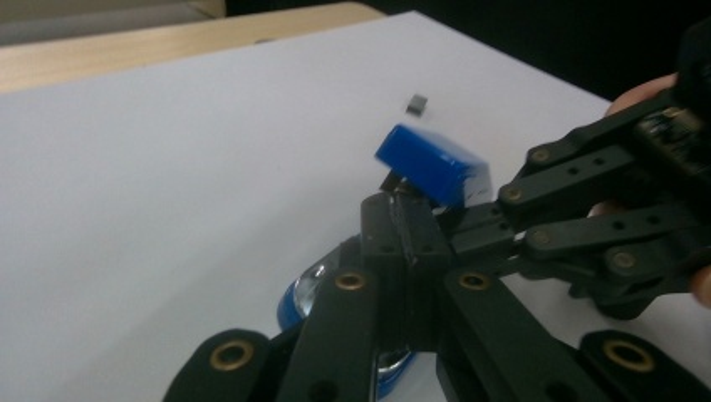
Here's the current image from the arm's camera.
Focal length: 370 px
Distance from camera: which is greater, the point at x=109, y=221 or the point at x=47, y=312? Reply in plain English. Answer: Seen from the camera, of the point at x=109, y=221 and the point at x=47, y=312 the further one is the point at x=109, y=221.
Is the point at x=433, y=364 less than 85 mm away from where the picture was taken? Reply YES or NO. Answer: NO
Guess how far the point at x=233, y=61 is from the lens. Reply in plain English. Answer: The estimated depth of the point at x=233, y=61 from the camera is 301 mm.
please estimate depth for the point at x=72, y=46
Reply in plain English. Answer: The image puts the point at x=72, y=46 at a depth of 299 mm.
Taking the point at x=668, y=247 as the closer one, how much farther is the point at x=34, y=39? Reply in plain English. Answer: The distance from the camera to the point at x=34, y=39 minus the distance to the point at x=668, y=247 comes out to 994 mm.
